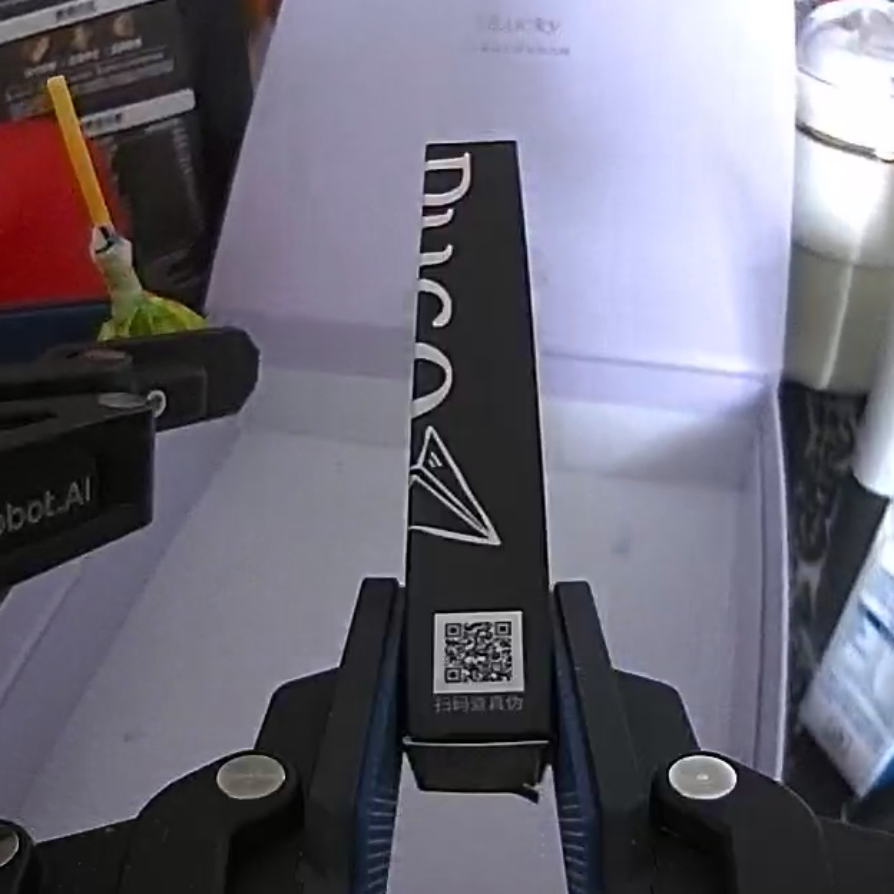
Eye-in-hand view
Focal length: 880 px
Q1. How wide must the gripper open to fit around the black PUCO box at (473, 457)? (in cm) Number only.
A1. 1.8

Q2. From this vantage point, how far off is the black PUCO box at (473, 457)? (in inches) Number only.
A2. 4.8

